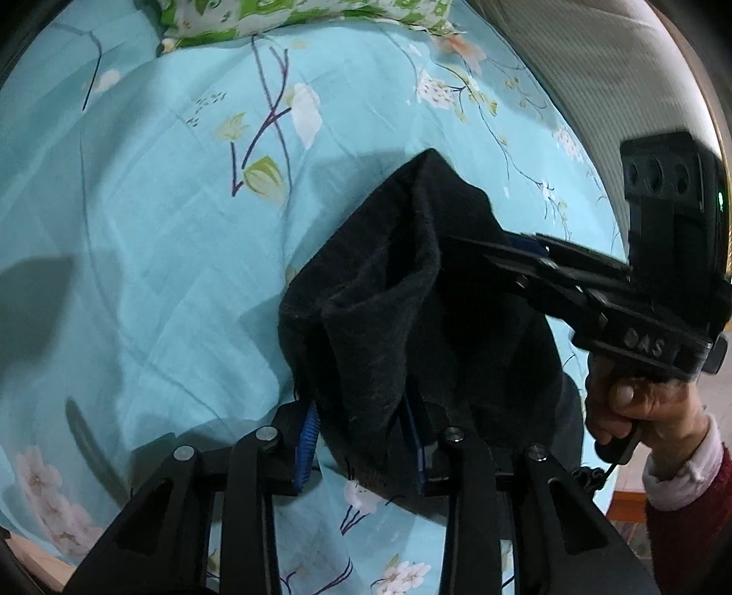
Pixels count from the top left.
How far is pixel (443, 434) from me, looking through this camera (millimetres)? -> 77 mm
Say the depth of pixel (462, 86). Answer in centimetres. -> 21.7 cm
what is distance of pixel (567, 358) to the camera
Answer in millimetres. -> 268 mm
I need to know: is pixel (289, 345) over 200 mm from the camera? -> no
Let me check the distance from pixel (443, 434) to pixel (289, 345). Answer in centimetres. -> 6.2 cm
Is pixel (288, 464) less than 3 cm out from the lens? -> no
